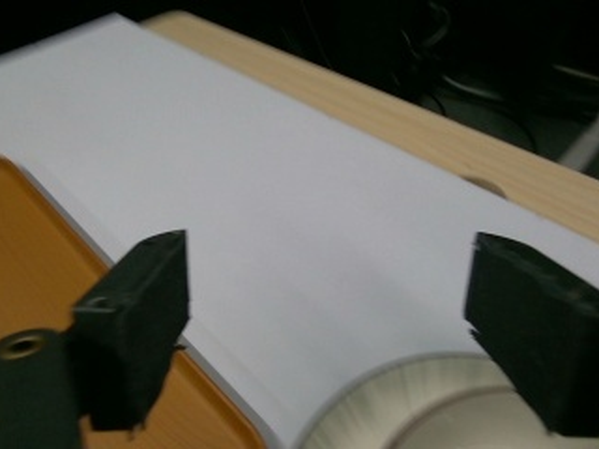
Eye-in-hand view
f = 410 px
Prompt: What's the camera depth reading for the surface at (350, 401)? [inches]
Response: 7.6

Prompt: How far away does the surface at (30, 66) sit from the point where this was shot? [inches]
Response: 19.5

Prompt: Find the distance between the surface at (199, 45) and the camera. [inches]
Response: 21.5

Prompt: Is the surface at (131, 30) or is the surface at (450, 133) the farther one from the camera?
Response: surface at (131, 30)

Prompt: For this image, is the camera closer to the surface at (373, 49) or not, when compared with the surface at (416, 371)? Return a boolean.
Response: false

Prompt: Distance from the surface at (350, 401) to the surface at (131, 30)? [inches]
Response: 22.1

